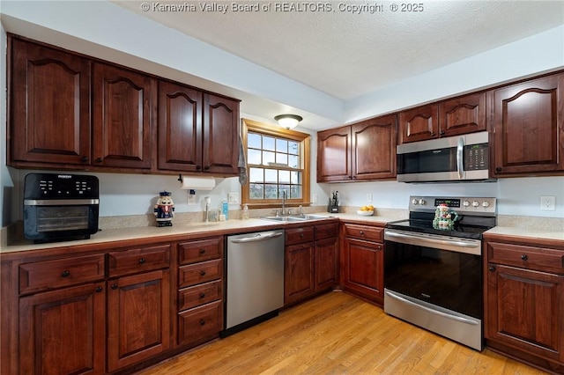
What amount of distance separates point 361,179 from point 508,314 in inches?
70.1

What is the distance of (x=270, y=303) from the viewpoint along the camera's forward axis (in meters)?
2.41

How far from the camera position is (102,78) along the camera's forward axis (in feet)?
5.82

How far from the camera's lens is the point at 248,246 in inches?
88.4

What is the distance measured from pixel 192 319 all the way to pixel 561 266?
8.41ft

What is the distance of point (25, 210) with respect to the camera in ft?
4.74

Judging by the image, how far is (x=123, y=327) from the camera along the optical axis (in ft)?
5.43

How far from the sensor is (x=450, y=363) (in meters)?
1.85

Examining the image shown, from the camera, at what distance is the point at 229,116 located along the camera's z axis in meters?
2.45

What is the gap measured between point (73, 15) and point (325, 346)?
282 cm

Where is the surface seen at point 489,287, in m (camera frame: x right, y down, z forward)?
(1.58, 0.76, 1.97)

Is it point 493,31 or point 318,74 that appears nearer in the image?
point 493,31

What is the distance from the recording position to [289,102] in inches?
105

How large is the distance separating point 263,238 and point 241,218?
0.64 metres

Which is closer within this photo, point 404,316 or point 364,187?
point 404,316

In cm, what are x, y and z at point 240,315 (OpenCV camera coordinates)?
(-36, 110, 221)

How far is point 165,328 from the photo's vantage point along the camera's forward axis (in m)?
1.81

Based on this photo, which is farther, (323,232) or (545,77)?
(323,232)

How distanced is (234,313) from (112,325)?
0.89 meters

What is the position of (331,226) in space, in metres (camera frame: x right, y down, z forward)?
(0.58, 0.46, 3.00)

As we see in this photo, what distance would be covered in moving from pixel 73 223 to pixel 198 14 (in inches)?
61.9

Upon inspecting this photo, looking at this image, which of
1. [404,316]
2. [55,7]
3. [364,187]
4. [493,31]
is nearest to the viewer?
[55,7]

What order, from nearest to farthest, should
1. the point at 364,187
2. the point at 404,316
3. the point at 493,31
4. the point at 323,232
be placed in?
the point at 493,31, the point at 404,316, the point at 323,232, the point at 364,187
